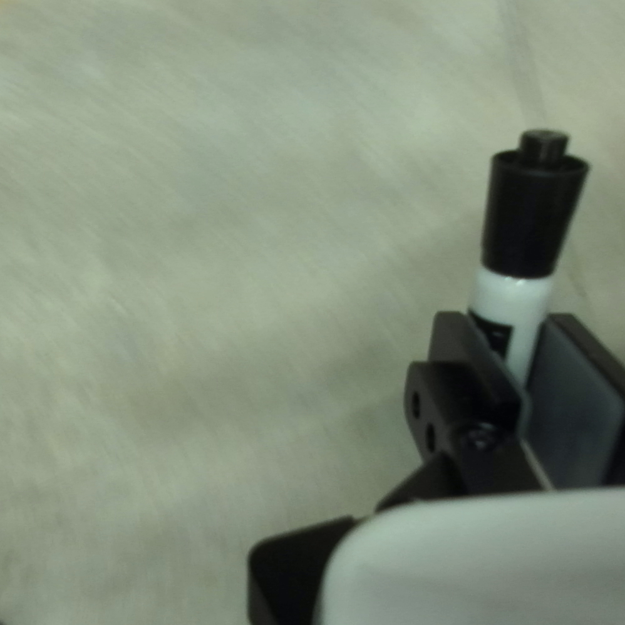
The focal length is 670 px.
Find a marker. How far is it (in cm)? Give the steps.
Pixel: (539, 175)
Edges: (482, 242), (556, 263)
Size in pixels = √((556 − 482)² + (263 − 242)²) = 77 px
Actual size ≈ 1.5 cm
Distance from the camera = focal length × actual size ÷ size in pixels = 670 × 1.5 ÷ 77 = 13.1 cm
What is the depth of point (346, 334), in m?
0.25
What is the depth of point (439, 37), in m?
0.20
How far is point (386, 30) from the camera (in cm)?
20.0
